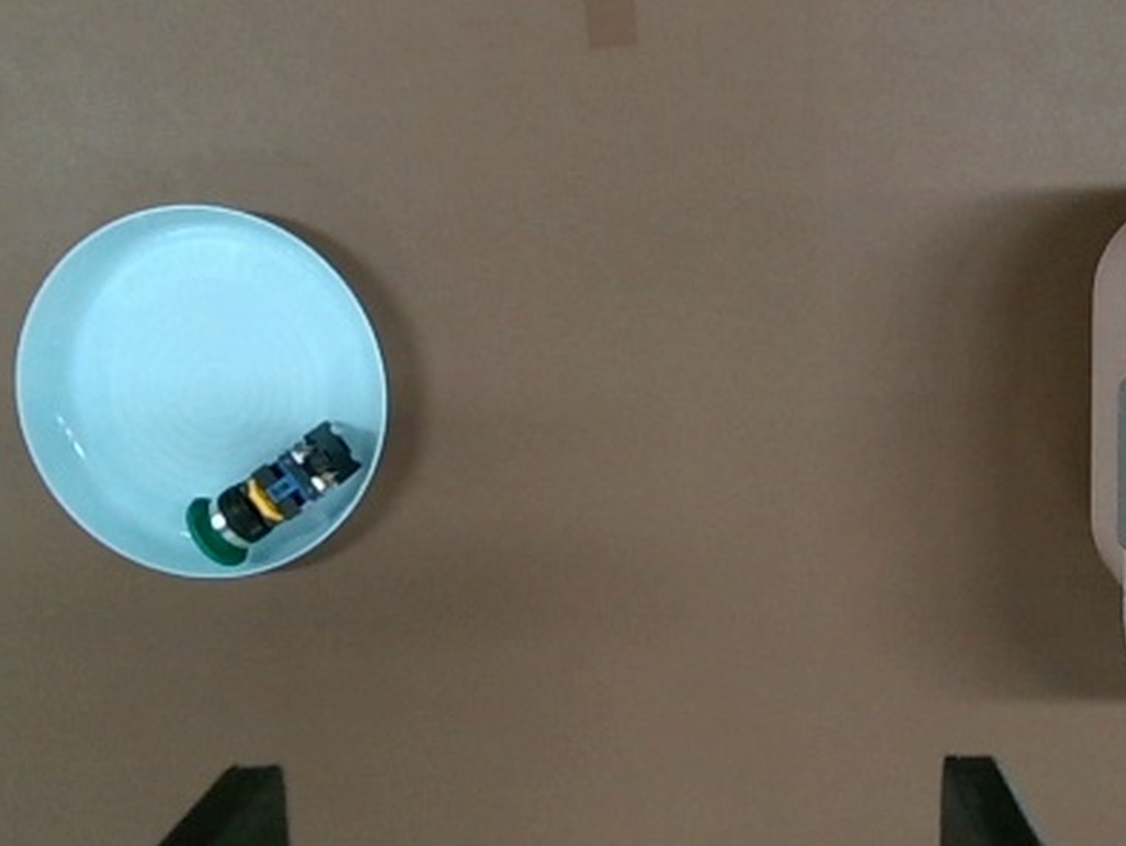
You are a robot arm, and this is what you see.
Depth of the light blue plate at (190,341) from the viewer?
Its depth is about 55.4 centimetres.
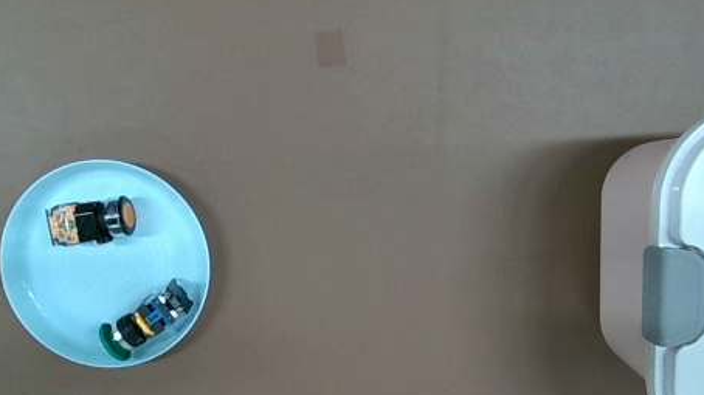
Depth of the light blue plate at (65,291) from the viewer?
Its depth is about 54.5 centimetres.
